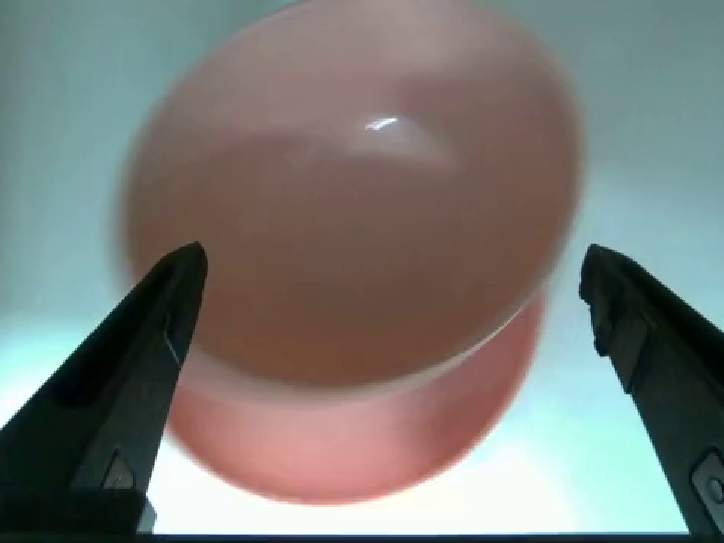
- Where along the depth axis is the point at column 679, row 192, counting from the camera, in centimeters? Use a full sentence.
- The point at column 679, row 192 appears at a camera distance of 17.0 cm.
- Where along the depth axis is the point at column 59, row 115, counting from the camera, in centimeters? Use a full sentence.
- The point at column 59, row 115 appears at a camera distance of 25.6 cm.
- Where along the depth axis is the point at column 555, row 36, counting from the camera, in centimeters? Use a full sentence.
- The point at column 555, row 36 appears at a camera distance of 20.5 cm.
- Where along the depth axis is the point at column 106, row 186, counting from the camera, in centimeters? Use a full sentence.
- The point at column 106, row 186 appears at a camera distance of 24.1 cm.
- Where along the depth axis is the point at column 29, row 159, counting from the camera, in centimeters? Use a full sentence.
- The point at column 29, row 159 appears at a camera distance of 25.2 cm.
